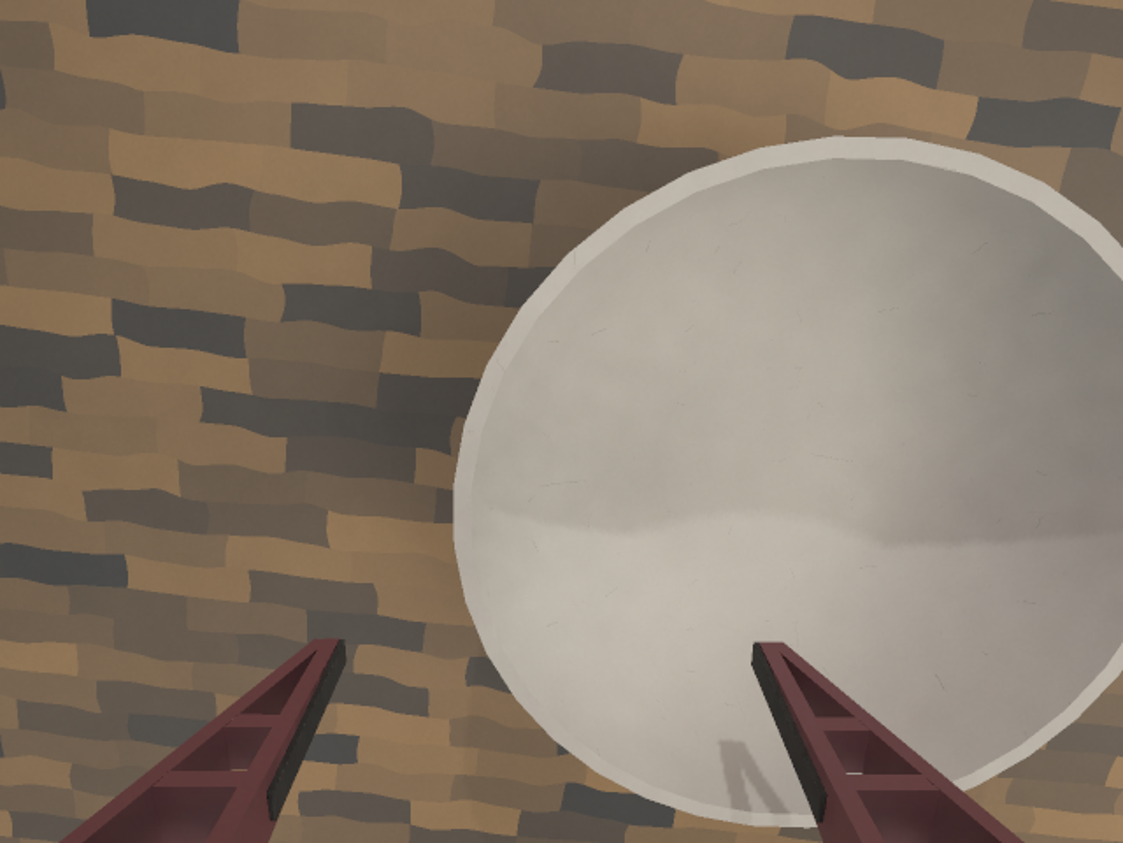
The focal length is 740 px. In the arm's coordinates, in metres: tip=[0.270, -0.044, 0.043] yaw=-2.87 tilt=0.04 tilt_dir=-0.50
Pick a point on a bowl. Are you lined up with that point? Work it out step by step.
Bowl: at (806, 469)
Spot straight below the gripper: (553, 589)
Gap right in the picture ≈ 0.054 m
Gap up in the picture ≈ 0.021 m
Picture right, in the arm's axes = (cos(yaw), sin(yaw)) = (cos(-2.87), sin(-2.87)) = (-0.963, -0.268)
Picture up, in the arm's axes = (-sin(yaw), cos(yaw)) = (0.268, -0.963)
Move = gap right * picture right + gap up * picture up = 0.054 * (-0.963, -0.268) + 0.021 * (0.268, -0.963) = (-0.046, -0.035) m
Goal = tip + move = (0.270, -0.044) + (-0.046, -0.035) = (0.224, -0.079) m
Distance to move = sqrt((-0.046)^2 + (-0.035)^2) = 0.058 m
Lined up (within 0.02 m)? 0.058 >= 0.02, so no
